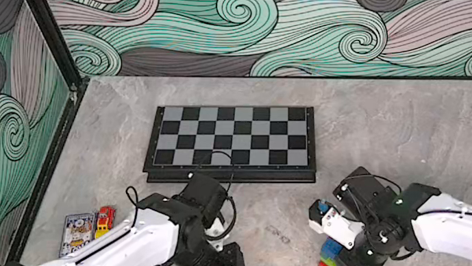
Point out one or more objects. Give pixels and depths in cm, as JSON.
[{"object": "black grey chessboard", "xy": [251, 144], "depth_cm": 106.1}]
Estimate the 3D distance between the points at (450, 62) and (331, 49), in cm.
30.4
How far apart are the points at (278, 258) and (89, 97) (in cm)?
61.8
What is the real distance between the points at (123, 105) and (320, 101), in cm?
46.9
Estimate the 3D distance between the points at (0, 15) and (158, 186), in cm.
45.6
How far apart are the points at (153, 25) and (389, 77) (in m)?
0.59
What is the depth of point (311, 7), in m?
1.12
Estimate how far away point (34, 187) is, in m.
1.09
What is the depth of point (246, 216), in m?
0.99
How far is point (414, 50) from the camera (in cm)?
122.4
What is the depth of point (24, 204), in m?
1.06
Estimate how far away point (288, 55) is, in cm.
121.9
